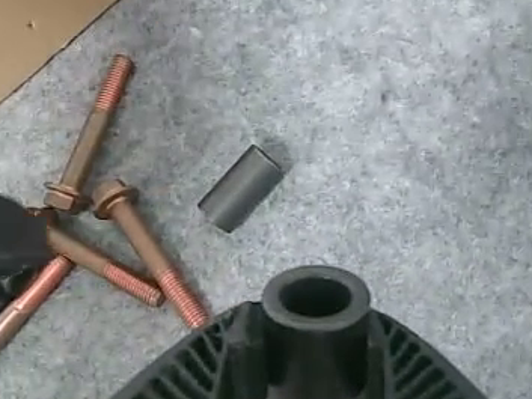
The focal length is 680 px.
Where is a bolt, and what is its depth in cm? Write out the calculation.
Location: (62, 194)
Opposite edges: (61, 210), (113, 56)
Span in pixels = sqrt((113 - 61)^2 + (210 - 56)^2) = 163 px
Physical span: about 7.4 cm
Depth = focal length * physical span / span in pixels = 680 * 7.4 / 163 = 30.9 cm
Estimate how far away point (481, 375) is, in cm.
24.9
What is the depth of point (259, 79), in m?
0.296
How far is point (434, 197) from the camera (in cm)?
26.6
